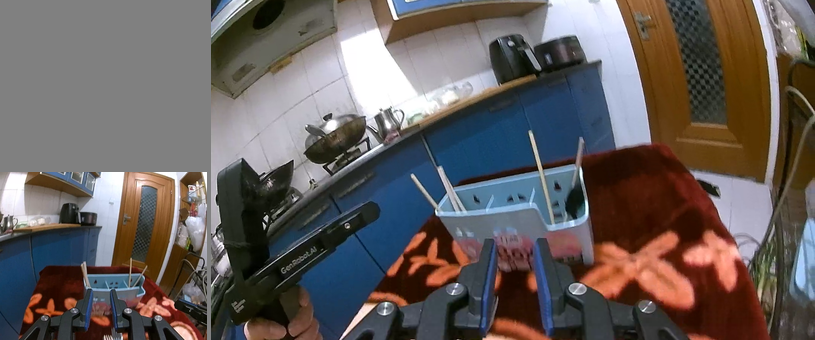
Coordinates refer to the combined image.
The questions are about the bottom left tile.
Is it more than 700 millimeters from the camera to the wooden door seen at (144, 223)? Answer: yes
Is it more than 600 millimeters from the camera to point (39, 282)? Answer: no
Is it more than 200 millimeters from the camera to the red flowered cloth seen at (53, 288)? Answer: yes
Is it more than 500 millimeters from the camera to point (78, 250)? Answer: yes
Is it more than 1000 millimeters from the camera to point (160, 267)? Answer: yes
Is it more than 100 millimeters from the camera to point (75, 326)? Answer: no
